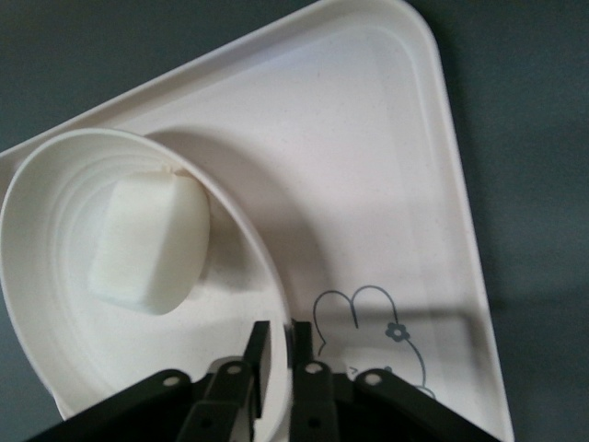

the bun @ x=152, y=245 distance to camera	147 millimetres.
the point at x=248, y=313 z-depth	174 millimetres.
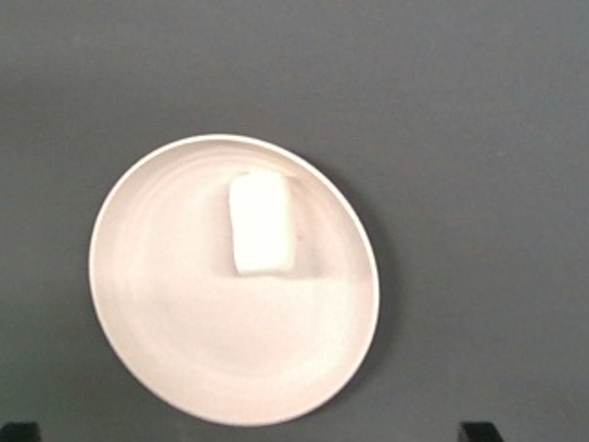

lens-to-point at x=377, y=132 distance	441 millimetres.
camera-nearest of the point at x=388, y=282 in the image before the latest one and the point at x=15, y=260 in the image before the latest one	The point at x=388, y=282 in the image before the latest one.
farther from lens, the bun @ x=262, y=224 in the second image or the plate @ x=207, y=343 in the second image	The plate.
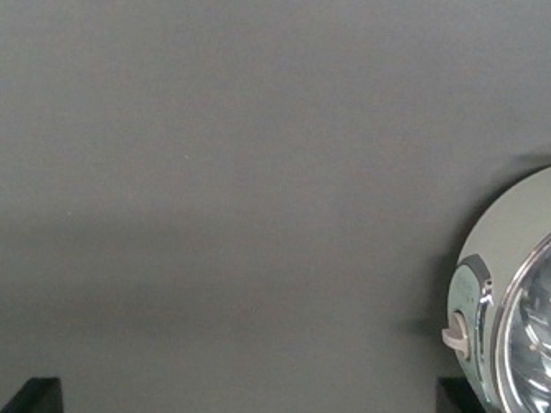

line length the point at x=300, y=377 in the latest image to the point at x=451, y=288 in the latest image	174 millimetres.
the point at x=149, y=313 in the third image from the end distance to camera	151 millimetres.
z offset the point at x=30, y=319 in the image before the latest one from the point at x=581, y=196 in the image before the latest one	101 millimetres.
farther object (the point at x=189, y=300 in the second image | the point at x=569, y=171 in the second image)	The point at x=189, y=300 in the second image.
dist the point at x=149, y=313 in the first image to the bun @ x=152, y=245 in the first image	29 millimetres.
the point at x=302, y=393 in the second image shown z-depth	473 millimetres.
